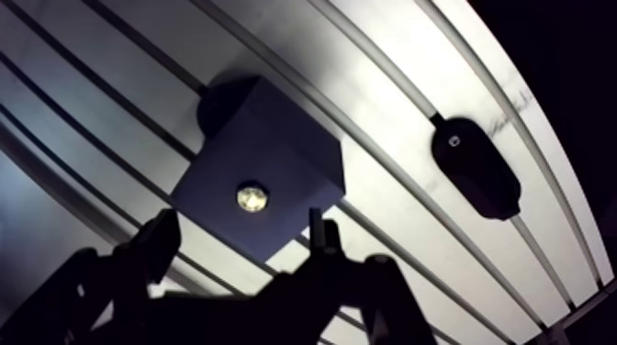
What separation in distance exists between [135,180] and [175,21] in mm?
140

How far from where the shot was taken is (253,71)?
0.753 feet

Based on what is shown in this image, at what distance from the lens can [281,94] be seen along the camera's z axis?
0.228 m

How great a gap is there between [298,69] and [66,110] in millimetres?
201

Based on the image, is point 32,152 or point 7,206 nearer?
point 32,152

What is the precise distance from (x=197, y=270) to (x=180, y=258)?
0.069 ft

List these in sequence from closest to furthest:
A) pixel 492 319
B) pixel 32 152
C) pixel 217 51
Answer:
pixel 217 51, pixel 32 152, pixel 492 319

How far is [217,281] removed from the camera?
0.339 m

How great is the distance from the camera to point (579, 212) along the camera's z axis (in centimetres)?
27.6

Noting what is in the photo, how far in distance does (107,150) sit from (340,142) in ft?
0.646

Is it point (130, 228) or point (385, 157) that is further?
point (130, 228)

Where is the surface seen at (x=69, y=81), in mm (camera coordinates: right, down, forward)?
(-194, -83, 233)

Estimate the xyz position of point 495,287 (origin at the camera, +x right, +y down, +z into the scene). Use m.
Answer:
(0.205, 0.114, 0.328)

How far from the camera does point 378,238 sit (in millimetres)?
303

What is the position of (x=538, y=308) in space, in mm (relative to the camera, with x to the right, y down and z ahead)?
(293, 159, 350)

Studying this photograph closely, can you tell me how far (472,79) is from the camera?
0.223 m

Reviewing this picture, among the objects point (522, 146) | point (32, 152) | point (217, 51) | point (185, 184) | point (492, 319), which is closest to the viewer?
point (185, 184)

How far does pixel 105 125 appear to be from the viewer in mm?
253

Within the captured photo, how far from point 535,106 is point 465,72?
0.070 meters

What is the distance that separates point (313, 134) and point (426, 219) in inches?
5.23

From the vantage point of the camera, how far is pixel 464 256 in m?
0.305

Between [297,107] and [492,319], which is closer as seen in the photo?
[297,107]

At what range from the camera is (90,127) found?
254mm
